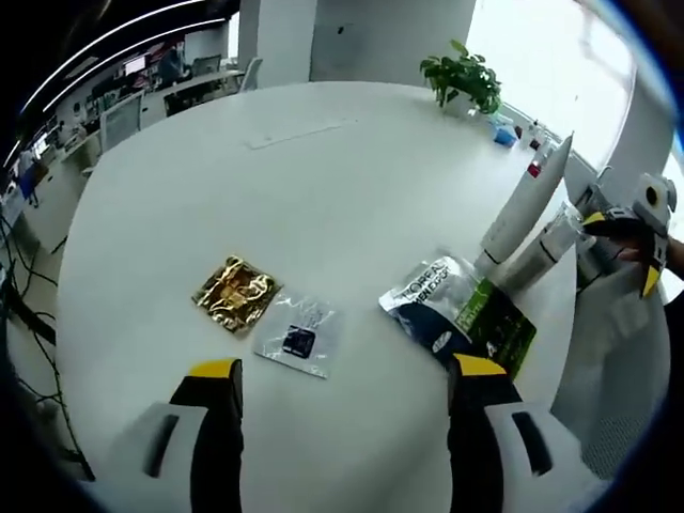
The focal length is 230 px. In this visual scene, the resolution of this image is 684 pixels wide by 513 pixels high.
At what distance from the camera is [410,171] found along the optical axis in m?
0.346

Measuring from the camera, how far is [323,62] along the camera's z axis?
2.458 meters

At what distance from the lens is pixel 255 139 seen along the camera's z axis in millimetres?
371

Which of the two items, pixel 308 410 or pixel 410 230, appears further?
pixel 410 230

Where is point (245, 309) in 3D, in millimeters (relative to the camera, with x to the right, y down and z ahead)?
(-87, 45, 177)

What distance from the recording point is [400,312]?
190mm

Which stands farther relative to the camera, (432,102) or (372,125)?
(432,102)

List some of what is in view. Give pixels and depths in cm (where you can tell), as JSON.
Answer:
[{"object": "gold sachet", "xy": [236, 292], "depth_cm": 18.5}, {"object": "clear sachet", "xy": [299, 337]}, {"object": "silver-and-green pouch", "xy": [457, 312], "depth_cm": 19.4}, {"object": "tube", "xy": [524, 203], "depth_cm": 15.0}, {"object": "round white table", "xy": [321, 192], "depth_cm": 28.2}]

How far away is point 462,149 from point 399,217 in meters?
0.386

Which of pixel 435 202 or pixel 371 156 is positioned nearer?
pixel 435 202

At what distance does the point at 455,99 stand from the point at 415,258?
0.876m

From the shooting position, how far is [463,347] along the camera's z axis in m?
0.171

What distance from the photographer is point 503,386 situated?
6.5 centimetres

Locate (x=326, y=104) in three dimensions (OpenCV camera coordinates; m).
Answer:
(-0.059, -0.452, 0.560)

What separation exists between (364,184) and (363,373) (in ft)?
0.789

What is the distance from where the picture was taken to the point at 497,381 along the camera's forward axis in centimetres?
6.9

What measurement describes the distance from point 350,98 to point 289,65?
2.306 m

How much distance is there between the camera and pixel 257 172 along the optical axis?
30.0cm
